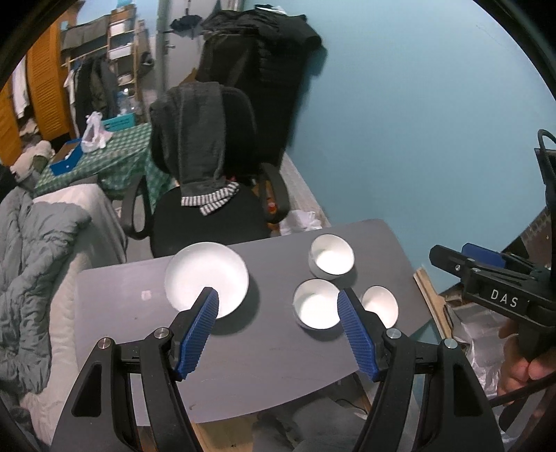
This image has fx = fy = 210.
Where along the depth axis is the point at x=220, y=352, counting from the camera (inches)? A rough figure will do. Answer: 14 in
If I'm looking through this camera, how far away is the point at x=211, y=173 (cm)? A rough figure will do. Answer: 86 cm
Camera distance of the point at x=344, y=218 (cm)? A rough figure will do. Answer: 88 cm
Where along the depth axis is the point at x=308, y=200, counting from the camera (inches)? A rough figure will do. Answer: 44 in
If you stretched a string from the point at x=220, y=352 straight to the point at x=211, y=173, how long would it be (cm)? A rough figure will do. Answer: 72 cm
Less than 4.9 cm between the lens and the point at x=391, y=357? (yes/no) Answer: no
